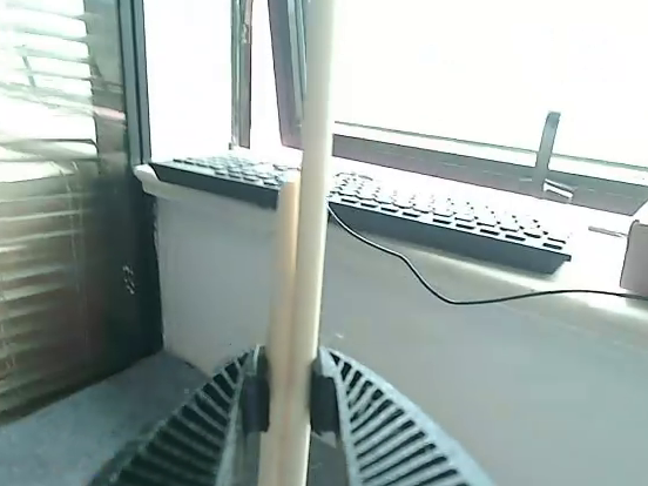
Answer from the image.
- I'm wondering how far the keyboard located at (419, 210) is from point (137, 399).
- 40.8 centimeters
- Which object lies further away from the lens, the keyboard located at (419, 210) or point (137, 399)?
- Point (137, 399)
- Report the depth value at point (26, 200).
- 59.4 centimeters
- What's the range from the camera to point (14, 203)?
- 58.5 centimeters
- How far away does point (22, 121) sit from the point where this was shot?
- 56.7 centimeters
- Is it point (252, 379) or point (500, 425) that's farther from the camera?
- Point (500, 425)
